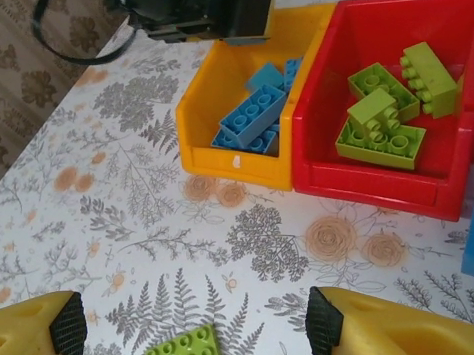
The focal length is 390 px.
To put the red container @ column 371, row 29 at the yellow container @ column 215, row 91, which way in the frame must it move? Answer with up or down. -> Down
Against the red container @ column 371, row 29, is the yellow container @ column 215, row 91 positioned right or left in this shot? -> Left
